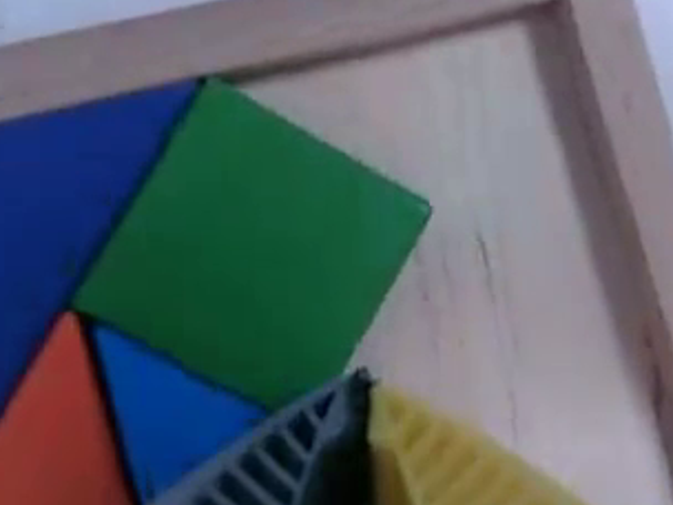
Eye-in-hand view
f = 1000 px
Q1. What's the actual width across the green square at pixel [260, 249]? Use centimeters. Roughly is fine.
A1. Close to 3 centimeters.

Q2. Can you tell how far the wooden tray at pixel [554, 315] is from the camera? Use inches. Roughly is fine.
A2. That's 6 inches.

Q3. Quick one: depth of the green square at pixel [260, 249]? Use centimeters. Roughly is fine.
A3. It's roughly 13 centimeters from the lens.

